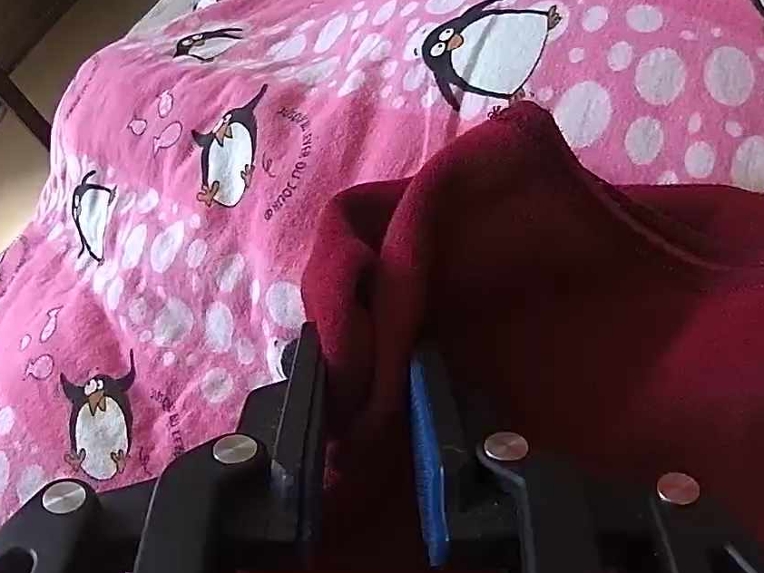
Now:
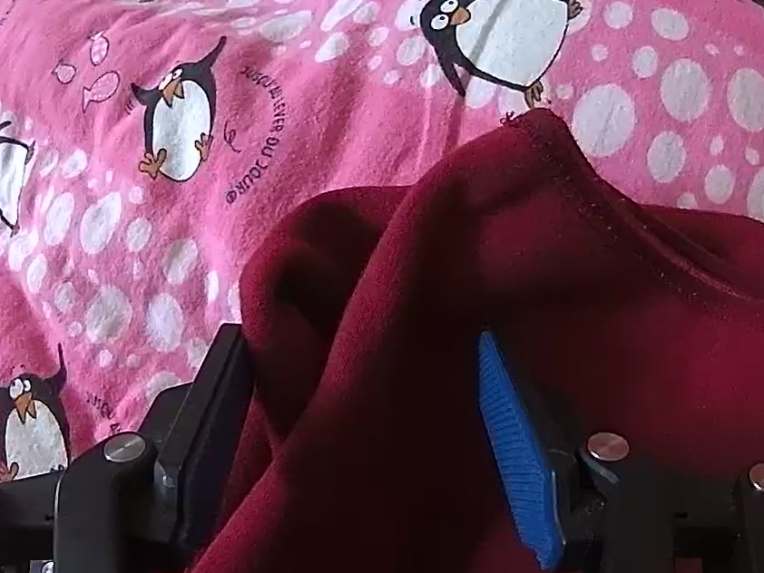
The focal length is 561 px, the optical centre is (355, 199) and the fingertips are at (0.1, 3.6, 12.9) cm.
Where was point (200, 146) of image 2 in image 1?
[244, 175]
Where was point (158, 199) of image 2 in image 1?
[213, 223]
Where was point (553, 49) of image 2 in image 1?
[534, 58]
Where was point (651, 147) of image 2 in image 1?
[628, 133]
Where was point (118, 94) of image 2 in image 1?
[181, 140]
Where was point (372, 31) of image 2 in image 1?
[385, 65]
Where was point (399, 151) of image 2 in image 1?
[404, 163]
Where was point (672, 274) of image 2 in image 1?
[647, 248]
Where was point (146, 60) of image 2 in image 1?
[203, 109]
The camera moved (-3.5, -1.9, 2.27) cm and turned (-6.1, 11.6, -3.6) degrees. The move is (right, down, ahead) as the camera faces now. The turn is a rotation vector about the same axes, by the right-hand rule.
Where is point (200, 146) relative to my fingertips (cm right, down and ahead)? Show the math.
Same point in image 1: (244, 175)
Lens distortion: small
With the camera's turn undone = (244, 175) rotated by (6.1, -11.6, 3.6) degrees = (121, 100)
Shift in x = 121 − 200 = -79 px
Pixels from centre = 121 − 355 = -234 px
Depth = (focal length × move right − pixels from centre × move ahead) / shift = (561 × (-3.5) − (-234) × 2.27) / (-79) = (-1963.5 − (-531.18)) / (-79) = -1432.32 / (-79) = 18.1 cm
Right of the camera ≈ -5.2 cm
Down from the camera ≈ -1.8 cm
From the fingertips = (right, down, depth) − fingertips = (-5.2, -1.8, 18.1) − (0.1, 3.6, 12.9) = (-5.3, -5.4, 5.2) cm
Between the fingers? no
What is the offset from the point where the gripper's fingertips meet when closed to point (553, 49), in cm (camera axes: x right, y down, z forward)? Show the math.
Same point in image 1: (534, 58)
Lens distortion: noticeable, but triangulation still works here
With the camera's turn undone = (534, 58) rotated by (6.1, -11.6, 3.6) degrees = (429, 8)
Shift in x = 429 − 553 = -124 px
Pixels from centre = 429 − 355 = 74 px
Depth = (focal length × move right − pixels from centre × move ahead) / shift = (561 × (-3.5) − 74 × 2.27) / (-124) = (-1963.5 − 167.98) / (-124) = -2131.48 / (-124) = 17.2 cm
Right of the camera ≈ 6.5 cm
Down from the camera ≈ -4.9 cm
From the fingertips = (right, down, depth) − fingertips = (6.5, -4.9, 17.2) − (0.1, 3.6, 12.9) = (6.4, -8.5, 4.3) cm
Between the fingers? no
